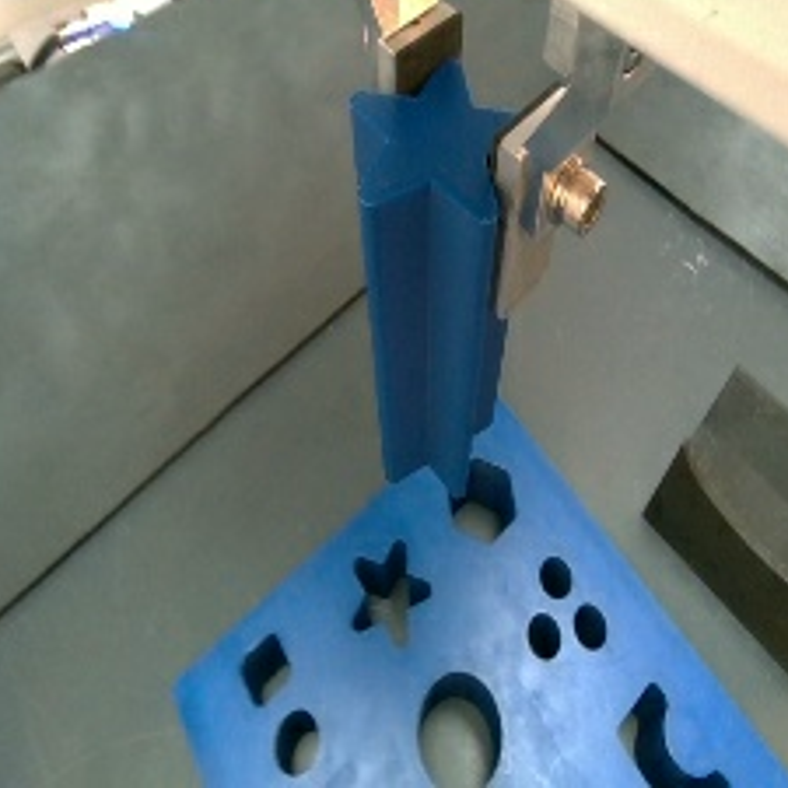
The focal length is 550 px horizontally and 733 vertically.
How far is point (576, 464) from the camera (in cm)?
40.1
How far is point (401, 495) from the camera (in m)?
0.336
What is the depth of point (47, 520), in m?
0.356
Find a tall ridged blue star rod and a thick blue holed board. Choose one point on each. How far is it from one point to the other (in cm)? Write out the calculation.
Tall ridged blue star rod: pixel (418, 299), depth ≈ 13.9 cm
Thick blue holed board: pixel (306, 691), depth ≈ 28.5 cm
Gap across the image ≈ 15.7 cm
Depth gap = 28.5 − 13.9 = 14.6 cm
Distance = √(gap across the image² + depth gap²) = √(15.7² + 14.6²) = 21.4 cm
